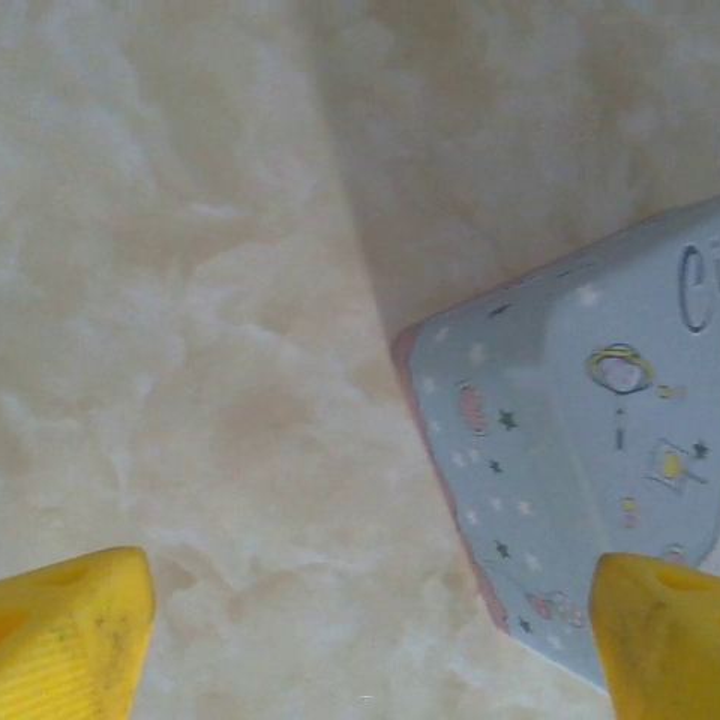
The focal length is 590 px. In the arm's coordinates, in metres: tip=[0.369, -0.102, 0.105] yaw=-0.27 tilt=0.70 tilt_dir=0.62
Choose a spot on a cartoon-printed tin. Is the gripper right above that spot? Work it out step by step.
Cartoon-printed tin: pixel (648, 398)
Spot straight below the gripper: (223, 498)
Offset right in the picture ~ 0.089 m
Offset up in the picture ~ 0.031 m
Picture right, in the arm's axes = (cos(yaw), sin(yaw)) = (cos(-0.27), sin(-0.27)) = (0.964, -0.267)
Picture up, in the arm's axes = (-sin(yaw), cos(yaw)) = (0.267, 0.964)
Move = offset right * picture right + offset up * picture up = 0.089 * (0.964, -0.267) + 0.031 * (0.267, 0.964) = (0.094, 0.006) m
Goal = tip + move = (0.369, -0.102) + (0.094, 0.006) = (0.463, -0.096) m
Distance to move = sqrt(0.094**2 + 0.006**2) = 0.094 m
Lined up (within 0.02 m)? 0.094 >= 0.02, so no
